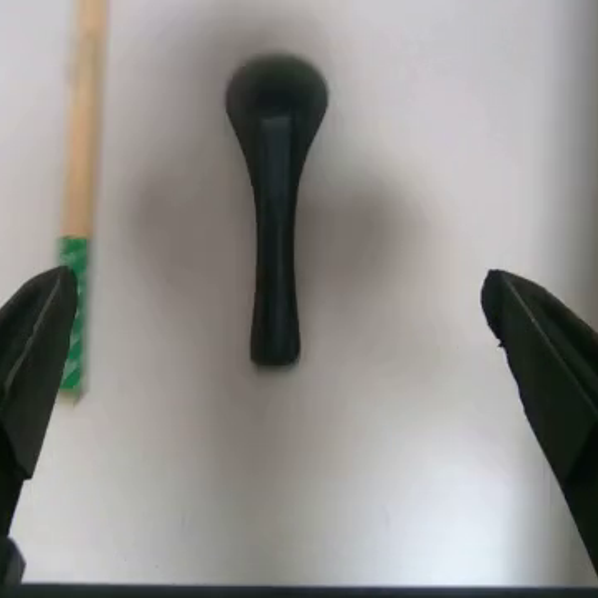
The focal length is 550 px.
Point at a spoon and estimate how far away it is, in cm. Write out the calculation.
Position in the image: (274, 216)
Opposite edges: (276, 55), (276, 366)
Size in the image = 366 - 55 = 311 px
Physical size ≈ 14.1 cm
Depth = focal length × physical size / size in the image = 550 × 14.1 / 311 = 24.9 cm
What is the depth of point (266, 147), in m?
0.234
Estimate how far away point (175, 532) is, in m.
0.242
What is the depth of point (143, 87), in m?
0.261
